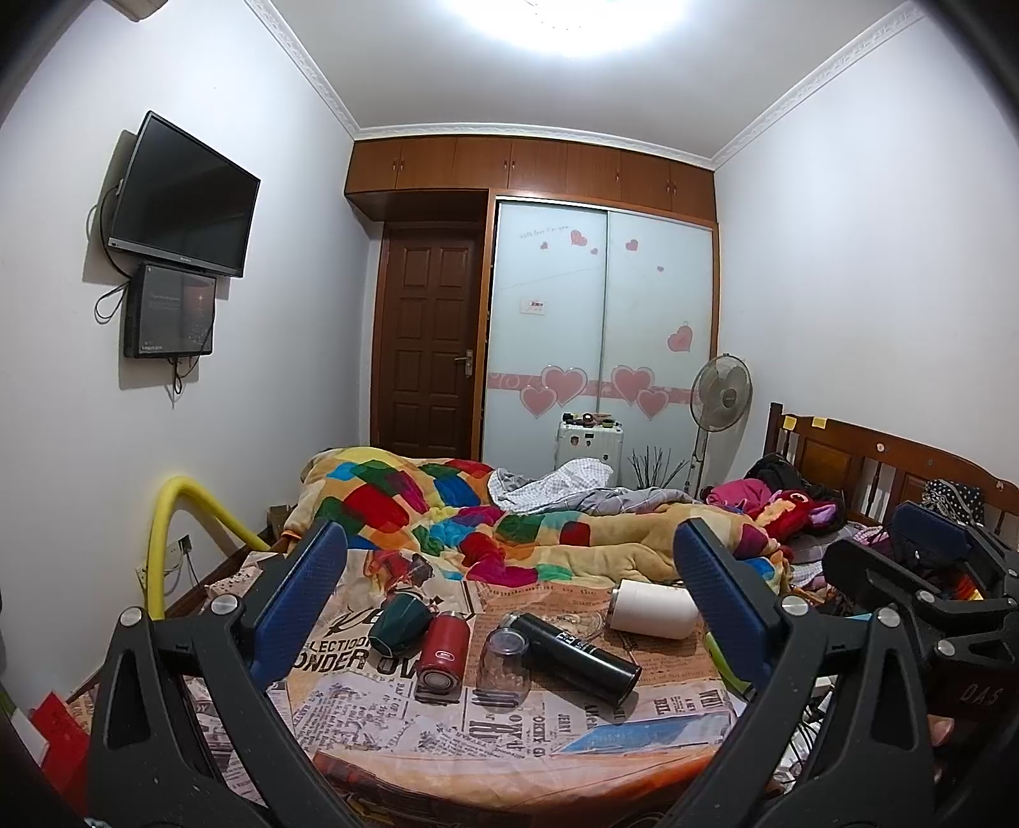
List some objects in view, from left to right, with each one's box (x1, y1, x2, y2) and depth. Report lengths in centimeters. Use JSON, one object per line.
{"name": "colorful patchwork blanket", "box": [285, 447, 783, 594], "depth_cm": 102.6}
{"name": "brown wooden door", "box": [345, 139, 403, 192], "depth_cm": 221.6}
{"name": "dark green cup", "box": [368, 592, 434, 658], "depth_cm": 48.5}
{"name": "brown wooden door", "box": [373, 229, 480, 458], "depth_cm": 301.1}
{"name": "brown wooden door", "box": [396, 136, 456, 189], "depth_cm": 221.9}
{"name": "red tumbler", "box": [417, 611, 471, 694], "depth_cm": 40.7}
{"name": "brown wooden door", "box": [453, 136, 511, 189], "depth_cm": 222.2}
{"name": "black cylindrical bottle", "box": [501, 612, 642, 706], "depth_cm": 41.1}
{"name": "brown wooden door", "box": [509, 139, 567, 194], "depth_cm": 222.5}
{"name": "white case", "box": [555, 422, 623, 487], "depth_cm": 213.4}
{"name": "brown wooden door", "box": [565, 143, 621, 201], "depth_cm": 222.9}
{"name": "white paper roll", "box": [608, 580, 699, 639], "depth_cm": 51.8}
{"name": "brown wooden door", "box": [620, 151, 672, 211], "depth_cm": 223.4}
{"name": "brown wooden door", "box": [670, 161, 716, 221], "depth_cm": 224.2}
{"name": "electric fan", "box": [685, 353, 752, 496], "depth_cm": 189.3}

